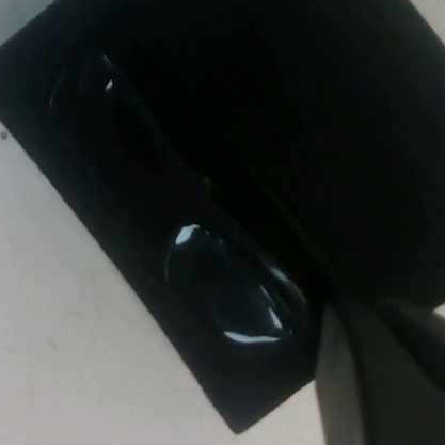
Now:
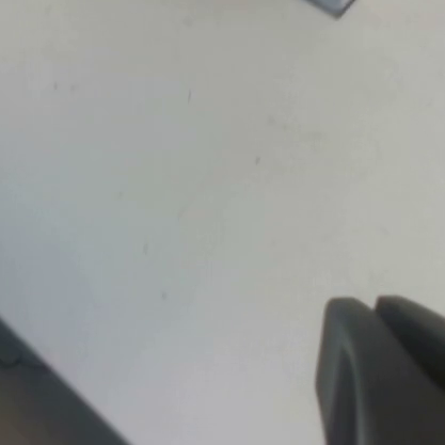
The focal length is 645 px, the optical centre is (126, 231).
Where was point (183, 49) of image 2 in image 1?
[22, 388]
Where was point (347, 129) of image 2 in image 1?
out of view
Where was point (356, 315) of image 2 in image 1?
on the gripper
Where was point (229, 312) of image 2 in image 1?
out of view
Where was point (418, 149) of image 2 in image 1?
out of view
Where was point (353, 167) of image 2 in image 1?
out of view
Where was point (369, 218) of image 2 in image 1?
out of view
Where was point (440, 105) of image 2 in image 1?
out of view
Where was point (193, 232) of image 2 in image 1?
out of view
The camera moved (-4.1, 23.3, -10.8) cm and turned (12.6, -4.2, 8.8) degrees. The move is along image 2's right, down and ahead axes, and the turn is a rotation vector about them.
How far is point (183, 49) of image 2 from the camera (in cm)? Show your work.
In image 1: (22, 388)
Lens distortion: small
With the camera's turn undone = (22, 388) rotated by (-12.6, 4.2, -8.8) degrees = (102, 559)
Shift in y = 559 - 49 = 510 px
Pixels from centre = 559 - 231 = 328 px
Depth = (focal length × move down - pixels from centre × move ahead) / shift = (645 × 23.3 - 328 × (-10.8)) / 510 = (15028.5 - (-3542.4)) / 510 = 18570.9 / 510 = 36.4 cm
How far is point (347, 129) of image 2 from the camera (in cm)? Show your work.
In image 1: out of view, so can't triangulate
Depth by eye ≈ 33.6 cm
